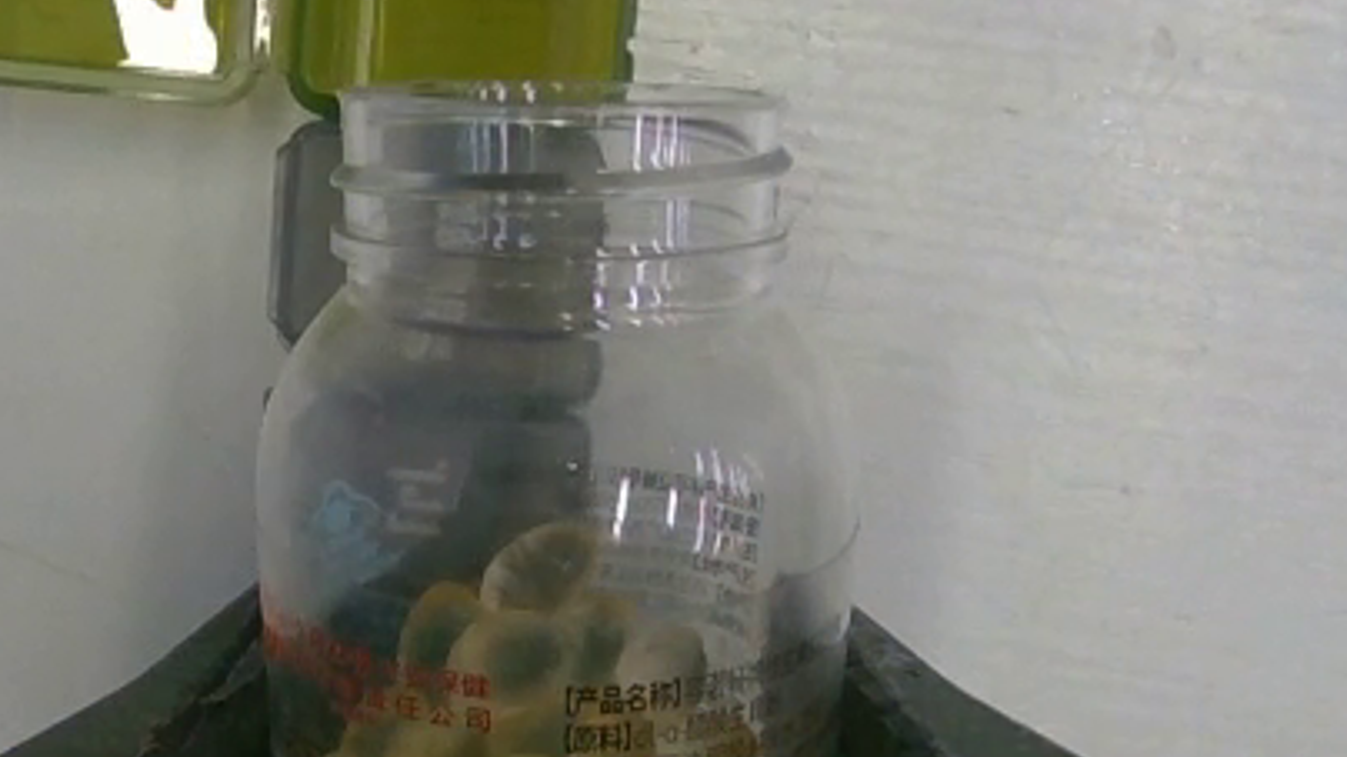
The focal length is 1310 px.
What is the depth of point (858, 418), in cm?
17.5
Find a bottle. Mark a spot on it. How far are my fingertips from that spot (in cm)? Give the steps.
Where the fingertips would meet: pixel (559, 612), depth ≈ 14.9 cm
Bottle: pixel (561, 491), depth ≈ 9.1 cm
Forward = object depth − fingertip depth = 9.1 − 14.9 = -5.8 cm
Right of the fingertips ≈ 0.0 cm
Down from the fingertips ≈ -1.5 cm
Total distance = √(forward² + right² + down²) = √((-5.8)² + 0.0² + (-1.5)²) = 6.0 cm
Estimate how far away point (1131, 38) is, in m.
0.166
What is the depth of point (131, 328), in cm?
17.7
